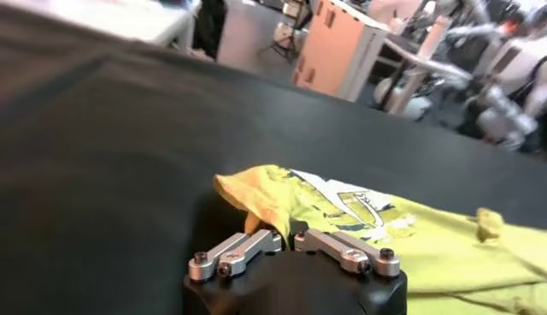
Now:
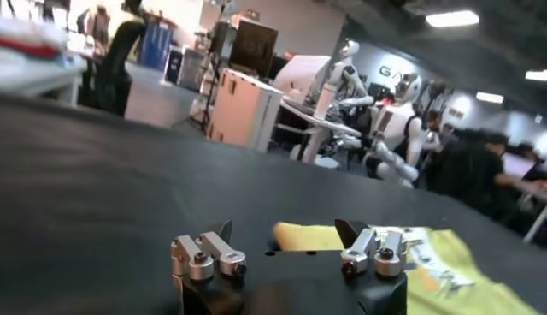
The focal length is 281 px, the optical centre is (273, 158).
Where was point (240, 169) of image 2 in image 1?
[357, 131]
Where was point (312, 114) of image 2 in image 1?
[416, 52]
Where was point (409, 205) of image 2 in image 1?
[526, 179]
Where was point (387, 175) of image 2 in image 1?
[492, 123]
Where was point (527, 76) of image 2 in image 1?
out of view
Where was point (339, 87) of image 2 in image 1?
[451, 11]
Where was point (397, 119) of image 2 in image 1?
[523, 59]
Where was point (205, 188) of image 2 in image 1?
[333, 154]
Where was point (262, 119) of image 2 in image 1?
[362, 59]
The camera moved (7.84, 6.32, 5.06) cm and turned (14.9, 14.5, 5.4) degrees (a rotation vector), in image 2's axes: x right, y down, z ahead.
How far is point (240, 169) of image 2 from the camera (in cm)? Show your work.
Match in image 1: (357, 131)
Lens distortion: small
Without the rotation = (357, 131) rotated by (-14.9, -14.5, -5.4) degrees = (284, 200)
Shift in x = 284 - 240 = 44 px
Pixels from centre = 284 - 273 = 11 px
Depth = (focal length * move right - pixels from centre * move ahead) / shift = (281 * 7.84 - 11 * 5.06) / 44 = (2203.04 - 55.66) / 44 = 2147.38 / 44 = 48.8 cm
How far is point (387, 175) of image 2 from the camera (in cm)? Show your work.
Match in image 1: (492, 123)
Lens distortion: small
Without the rotation = (492, 123) rotated by (-14.9, -14.5, -5.4) degrees = (394, 182)
Shift in x = 394 - 387 = 7 px, too small to triangulate
Depth ≈ 207.9 cm
